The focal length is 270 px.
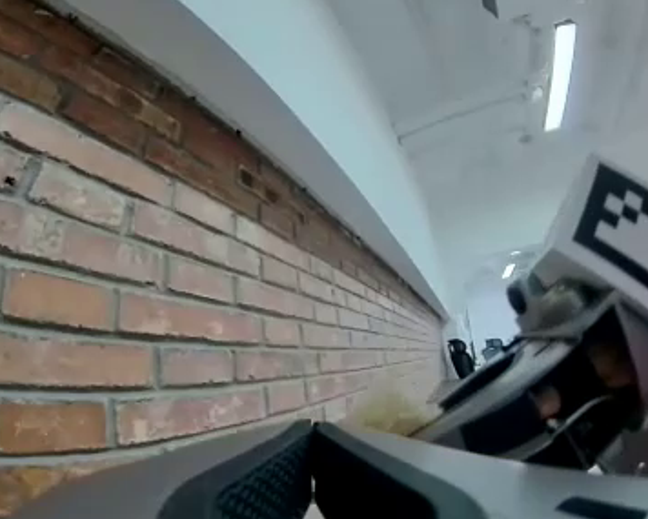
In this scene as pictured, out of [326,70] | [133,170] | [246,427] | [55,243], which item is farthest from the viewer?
[326,70]

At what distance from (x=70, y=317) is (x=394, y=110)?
2778 mm

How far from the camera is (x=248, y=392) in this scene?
378 mm

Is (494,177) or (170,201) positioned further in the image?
(494,177)

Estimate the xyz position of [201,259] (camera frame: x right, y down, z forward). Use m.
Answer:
(-0.177, -0.002, 0.376)

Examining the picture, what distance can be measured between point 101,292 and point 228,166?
12.76 inches

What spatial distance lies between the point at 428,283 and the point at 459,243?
81.33 inches

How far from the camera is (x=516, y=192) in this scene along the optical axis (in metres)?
3.050

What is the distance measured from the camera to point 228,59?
34.4 cm

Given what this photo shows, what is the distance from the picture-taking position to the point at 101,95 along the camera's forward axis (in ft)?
0.918

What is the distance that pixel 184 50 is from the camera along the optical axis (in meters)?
0.316

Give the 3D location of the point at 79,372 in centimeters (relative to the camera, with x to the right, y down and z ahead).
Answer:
(-23.5, 10.3, 19.4)

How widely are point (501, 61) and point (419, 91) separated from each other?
782 mm

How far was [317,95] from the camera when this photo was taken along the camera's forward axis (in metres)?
0.608

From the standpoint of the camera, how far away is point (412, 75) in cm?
208.9

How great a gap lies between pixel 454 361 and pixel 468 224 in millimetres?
1689

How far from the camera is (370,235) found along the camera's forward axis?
0.945 metres

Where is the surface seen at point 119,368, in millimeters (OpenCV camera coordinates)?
(-214, 111, 230)

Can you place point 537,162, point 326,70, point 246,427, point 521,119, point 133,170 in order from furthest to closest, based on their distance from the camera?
point 537,162 > point 521,119 > point 326,70 > point 246,427 > point 133,170

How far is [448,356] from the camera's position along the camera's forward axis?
291.4cm

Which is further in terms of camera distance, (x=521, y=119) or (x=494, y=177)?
(x=494, y=177)

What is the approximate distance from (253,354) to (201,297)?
12.9cm

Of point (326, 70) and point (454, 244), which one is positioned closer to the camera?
point (326, 70)
